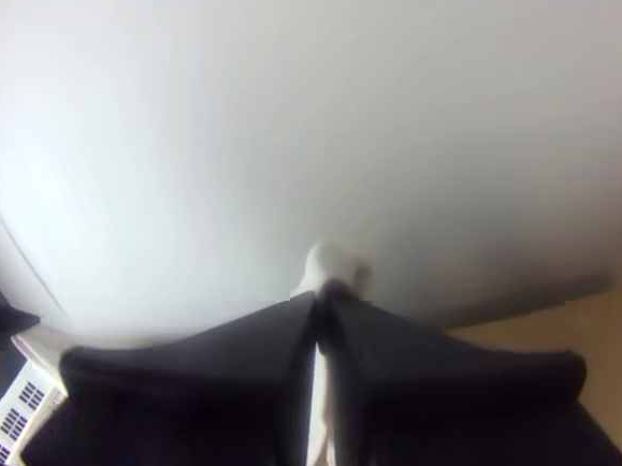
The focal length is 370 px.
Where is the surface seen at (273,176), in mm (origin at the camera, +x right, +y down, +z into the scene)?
(-60, -89, 581)

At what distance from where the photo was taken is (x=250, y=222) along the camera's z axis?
2.119 feet

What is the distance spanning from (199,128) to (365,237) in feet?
1.077

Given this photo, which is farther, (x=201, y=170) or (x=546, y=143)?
(x=201, y=170)

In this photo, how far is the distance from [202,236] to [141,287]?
28.8 centimetres

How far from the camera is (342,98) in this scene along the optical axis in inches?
19.15

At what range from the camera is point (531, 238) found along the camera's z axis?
21.82 inches

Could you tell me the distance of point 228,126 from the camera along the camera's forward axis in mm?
543

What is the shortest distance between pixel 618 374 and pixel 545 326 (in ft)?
0.486

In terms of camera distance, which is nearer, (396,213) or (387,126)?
(387,126)

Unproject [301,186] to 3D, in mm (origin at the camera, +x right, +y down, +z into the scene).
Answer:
(-15, -74, 583)

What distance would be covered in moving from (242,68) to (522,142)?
424 millimetres

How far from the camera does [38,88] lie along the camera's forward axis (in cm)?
56.9

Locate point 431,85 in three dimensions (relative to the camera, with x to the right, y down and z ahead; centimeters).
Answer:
(16.2, -19.7, 45.0)

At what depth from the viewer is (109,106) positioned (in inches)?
22.12

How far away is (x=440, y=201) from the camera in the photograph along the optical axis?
1.802 ft

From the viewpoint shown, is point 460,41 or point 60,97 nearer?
point 460,41

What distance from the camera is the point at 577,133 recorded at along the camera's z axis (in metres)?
0.434

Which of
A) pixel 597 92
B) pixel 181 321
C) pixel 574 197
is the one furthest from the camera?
pixel 181 321

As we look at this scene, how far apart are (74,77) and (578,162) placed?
0.885 meters

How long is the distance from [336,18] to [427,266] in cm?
43.3

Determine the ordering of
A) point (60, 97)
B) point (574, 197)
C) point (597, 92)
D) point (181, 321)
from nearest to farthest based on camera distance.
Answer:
1. point (597, 92)
2. point (574, 197)
3. point (60, 97)
4. point (181, 321)

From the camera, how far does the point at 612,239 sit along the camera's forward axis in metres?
0.517
